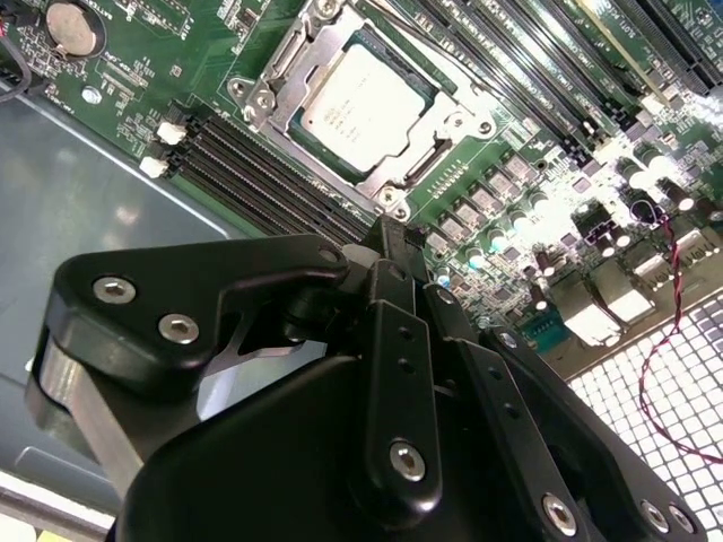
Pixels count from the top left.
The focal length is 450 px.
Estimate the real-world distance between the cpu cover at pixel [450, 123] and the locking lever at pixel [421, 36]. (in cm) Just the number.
4

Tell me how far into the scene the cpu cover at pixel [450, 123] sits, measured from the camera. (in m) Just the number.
0.19

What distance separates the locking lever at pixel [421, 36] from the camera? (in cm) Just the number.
18

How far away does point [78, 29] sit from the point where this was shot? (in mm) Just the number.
182

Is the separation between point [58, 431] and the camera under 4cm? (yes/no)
No.

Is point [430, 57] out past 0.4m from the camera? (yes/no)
No.

